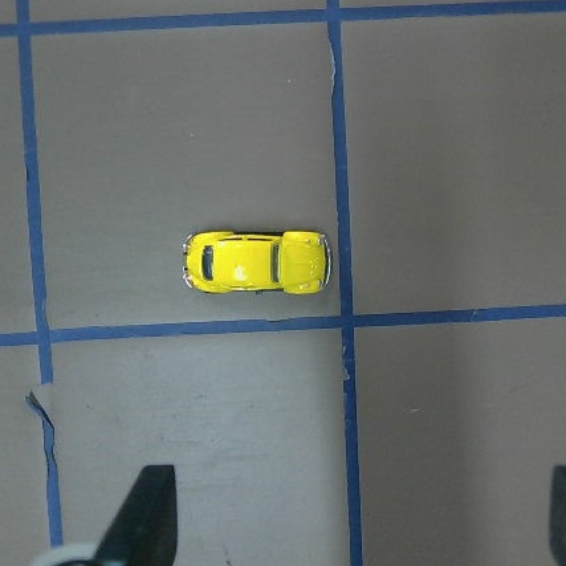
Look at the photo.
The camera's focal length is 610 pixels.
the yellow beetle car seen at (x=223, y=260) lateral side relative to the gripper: Left.
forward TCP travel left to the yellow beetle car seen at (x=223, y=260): 30.8 cm.
